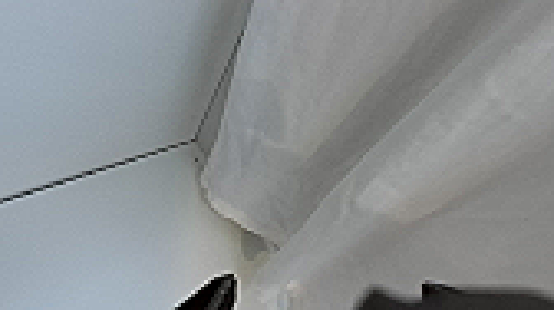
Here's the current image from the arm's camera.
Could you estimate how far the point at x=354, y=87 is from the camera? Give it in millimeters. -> Its depth is about 263 mm.
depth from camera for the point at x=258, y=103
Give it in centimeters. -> Estimated at 31.9 cm.
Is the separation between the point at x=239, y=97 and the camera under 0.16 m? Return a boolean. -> False
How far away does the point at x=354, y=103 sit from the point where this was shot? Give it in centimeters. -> Roughly 27.8 cm.
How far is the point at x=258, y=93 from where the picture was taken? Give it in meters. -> 0.312 m or so.
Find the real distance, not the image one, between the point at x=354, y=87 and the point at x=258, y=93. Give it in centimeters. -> That's roughly 10.0 cm.
